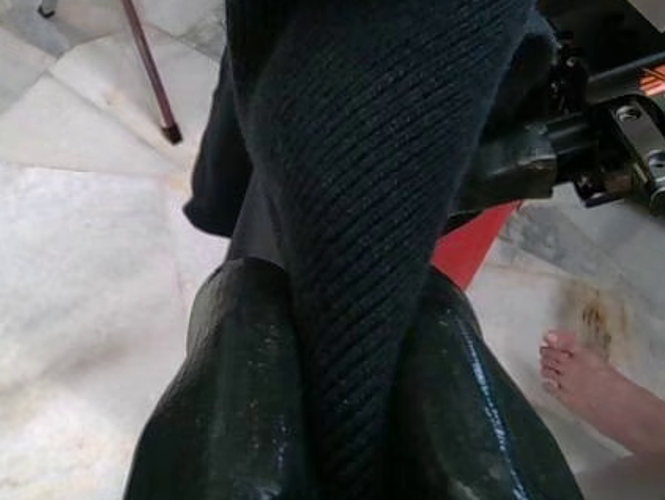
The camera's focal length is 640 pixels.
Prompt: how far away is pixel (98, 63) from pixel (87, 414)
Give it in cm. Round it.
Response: approx. 64 centimeters

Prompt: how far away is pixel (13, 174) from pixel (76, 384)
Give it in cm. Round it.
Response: approx. 37 centimeters

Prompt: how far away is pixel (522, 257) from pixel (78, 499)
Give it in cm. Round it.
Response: approx. 83 centimeters

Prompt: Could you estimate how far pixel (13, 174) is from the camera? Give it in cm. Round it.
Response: approx. 94 centimeters

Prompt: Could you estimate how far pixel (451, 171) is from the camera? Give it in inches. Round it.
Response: approx. 3 inches

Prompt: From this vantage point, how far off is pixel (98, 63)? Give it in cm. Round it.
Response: approx. 110 centimeters

